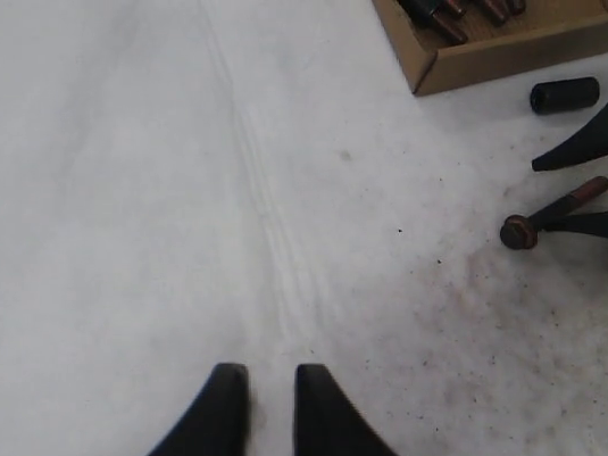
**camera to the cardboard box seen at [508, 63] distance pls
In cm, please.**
33.7 cm, roughly.

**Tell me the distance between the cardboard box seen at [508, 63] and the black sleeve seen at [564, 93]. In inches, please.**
My estimate is 1.4 in.

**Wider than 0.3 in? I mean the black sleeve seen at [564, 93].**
Yes.

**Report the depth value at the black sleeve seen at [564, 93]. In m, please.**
About 0.330 m from the camera.

